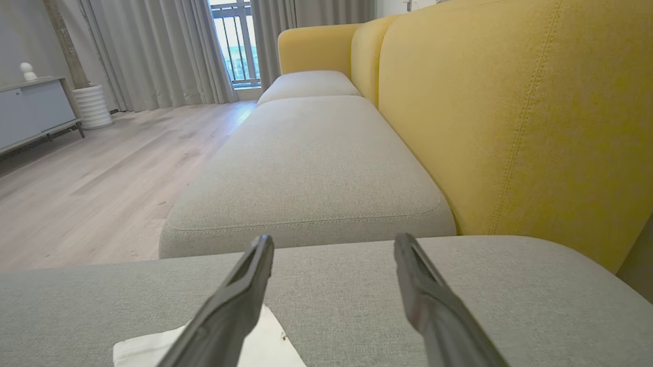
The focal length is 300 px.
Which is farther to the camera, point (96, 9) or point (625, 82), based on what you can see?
point (96, 9)

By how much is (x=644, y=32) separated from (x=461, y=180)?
0.304 metres

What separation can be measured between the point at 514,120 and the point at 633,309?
276 millimetres

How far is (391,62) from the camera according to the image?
3.901 ft

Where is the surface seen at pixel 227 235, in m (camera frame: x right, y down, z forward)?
(-0.174, 0.091, 0.519)

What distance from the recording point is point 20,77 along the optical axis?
2.400m

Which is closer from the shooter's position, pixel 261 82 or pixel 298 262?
pixel 298 262

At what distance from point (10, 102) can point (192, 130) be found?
1149 mm

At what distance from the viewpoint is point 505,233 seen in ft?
1.621

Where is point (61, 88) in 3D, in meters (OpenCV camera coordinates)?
(-2.103, -0.758, 2.414)

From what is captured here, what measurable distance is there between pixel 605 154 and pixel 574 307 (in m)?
0.275

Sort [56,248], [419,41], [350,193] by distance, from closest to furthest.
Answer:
[350,193], [419,41], [56,248]

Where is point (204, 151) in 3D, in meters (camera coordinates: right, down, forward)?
(-0.807, -0.209, 2.022)

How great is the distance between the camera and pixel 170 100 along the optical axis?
3547 mm

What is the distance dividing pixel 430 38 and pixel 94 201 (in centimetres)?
160.1

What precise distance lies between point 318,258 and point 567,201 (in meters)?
0.402

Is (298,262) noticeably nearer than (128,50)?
Yes

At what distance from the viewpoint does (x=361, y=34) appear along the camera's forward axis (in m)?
2.016

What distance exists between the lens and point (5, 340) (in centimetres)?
26.2

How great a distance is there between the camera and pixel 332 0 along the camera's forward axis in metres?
3.232

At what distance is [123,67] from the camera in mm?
3375

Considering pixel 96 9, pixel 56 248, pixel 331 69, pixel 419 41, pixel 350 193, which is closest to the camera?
pixel 350 193

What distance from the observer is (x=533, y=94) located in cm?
41.6
